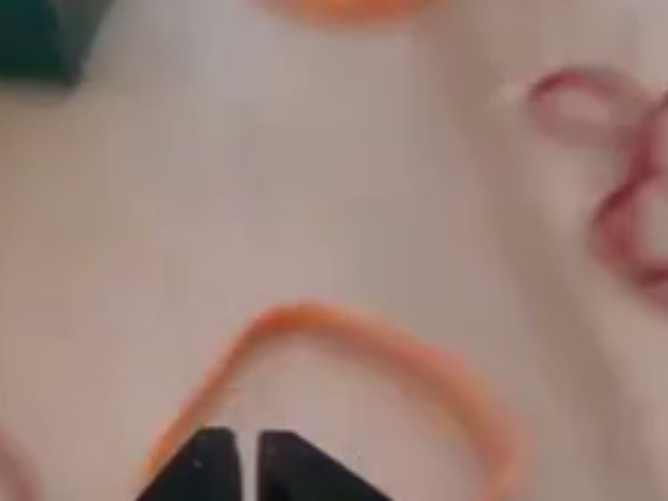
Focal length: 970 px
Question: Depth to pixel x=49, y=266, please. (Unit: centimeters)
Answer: 18.7 centimeters

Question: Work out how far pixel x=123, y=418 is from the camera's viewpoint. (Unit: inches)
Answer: 6.5 inches

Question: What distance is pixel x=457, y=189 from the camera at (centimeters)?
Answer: 21.9 centimeters

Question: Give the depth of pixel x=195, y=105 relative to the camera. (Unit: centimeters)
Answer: 22.6 centimeters

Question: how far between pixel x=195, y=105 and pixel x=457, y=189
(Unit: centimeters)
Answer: 6.2 centimeters

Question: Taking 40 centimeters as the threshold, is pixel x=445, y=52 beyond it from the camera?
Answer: No

